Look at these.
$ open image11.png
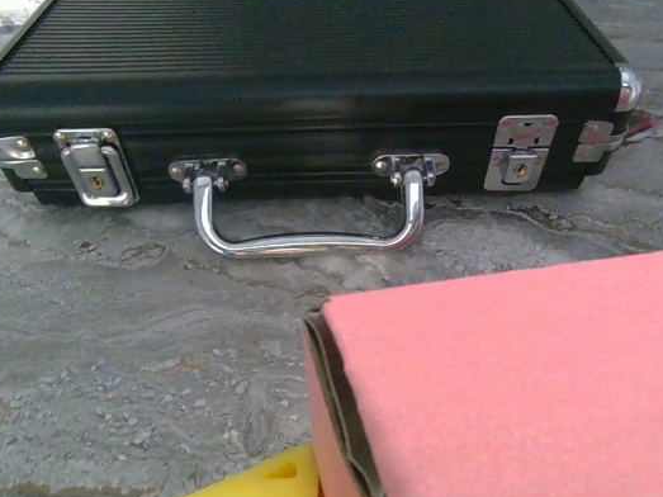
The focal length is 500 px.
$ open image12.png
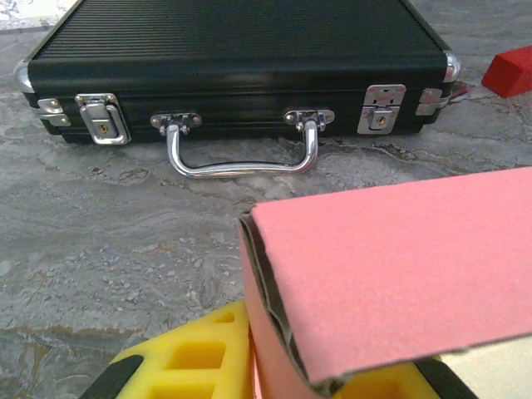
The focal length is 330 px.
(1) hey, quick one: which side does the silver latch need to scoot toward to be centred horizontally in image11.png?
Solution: left
